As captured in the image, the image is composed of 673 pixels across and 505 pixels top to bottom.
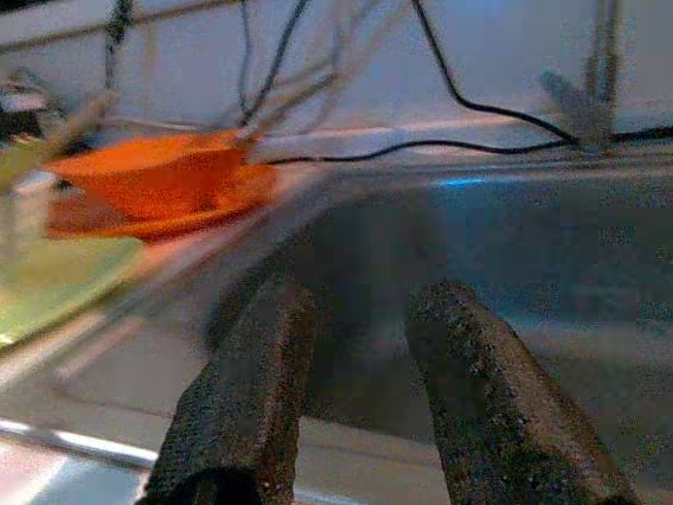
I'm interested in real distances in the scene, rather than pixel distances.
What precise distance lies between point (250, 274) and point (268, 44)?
0.328 metres

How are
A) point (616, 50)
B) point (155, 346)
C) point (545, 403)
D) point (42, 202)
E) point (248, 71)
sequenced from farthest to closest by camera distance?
point (248, 71)
point (616, 50)
point (42, 202)
point (155, 346)
point (545, 403)

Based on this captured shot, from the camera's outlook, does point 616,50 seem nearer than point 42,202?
No

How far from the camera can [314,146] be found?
55.6 centimetres

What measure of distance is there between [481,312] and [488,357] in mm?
14

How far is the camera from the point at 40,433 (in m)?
0.163

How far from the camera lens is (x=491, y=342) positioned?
7.4cm

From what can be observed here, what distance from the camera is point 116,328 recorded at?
0.753 feet

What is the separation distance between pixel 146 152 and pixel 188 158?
15.3cm

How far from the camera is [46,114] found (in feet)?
2.046

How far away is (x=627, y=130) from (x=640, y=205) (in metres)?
0.102

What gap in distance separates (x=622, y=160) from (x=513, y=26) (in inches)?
6.23

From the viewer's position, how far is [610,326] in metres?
0.428

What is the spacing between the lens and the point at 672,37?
41.6 centimetres

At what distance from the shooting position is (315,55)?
50.8cm

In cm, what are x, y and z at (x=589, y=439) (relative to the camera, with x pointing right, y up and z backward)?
(3.3, -2.4, -6.1)

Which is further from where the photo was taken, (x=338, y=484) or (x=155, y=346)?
(x=155, y=346)

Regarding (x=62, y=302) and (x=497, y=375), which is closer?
(x=497, y=375)

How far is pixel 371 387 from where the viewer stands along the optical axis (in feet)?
1.368

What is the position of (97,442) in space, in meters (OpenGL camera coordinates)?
(-0.079, -0.063, -0.155)

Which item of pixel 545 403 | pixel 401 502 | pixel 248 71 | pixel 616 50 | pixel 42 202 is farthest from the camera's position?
pixel 248 71

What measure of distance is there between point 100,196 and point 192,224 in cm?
8.5

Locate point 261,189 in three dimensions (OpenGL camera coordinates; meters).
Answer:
(-0.069, 0.058, -0.433)
